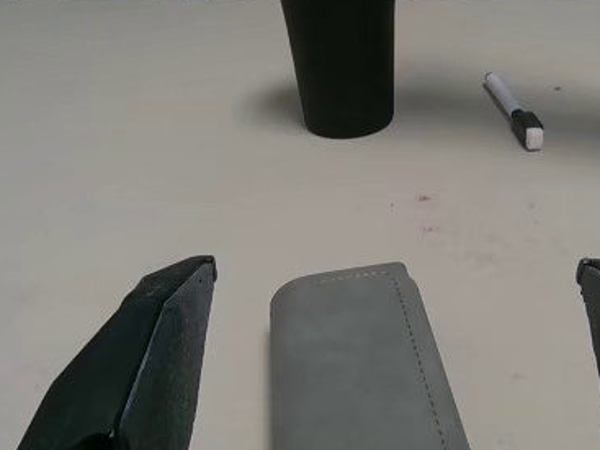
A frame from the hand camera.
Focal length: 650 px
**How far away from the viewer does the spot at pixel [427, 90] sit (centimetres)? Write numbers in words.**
Forty-six centimetres

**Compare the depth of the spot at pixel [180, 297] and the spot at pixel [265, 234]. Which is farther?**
The spot at pixel [265, 234]

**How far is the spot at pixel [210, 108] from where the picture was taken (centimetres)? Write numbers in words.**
Forty-eight centimetres

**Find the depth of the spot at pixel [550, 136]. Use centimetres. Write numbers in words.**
Thirty-eight centimetres

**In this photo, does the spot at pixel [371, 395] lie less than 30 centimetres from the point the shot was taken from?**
Yes

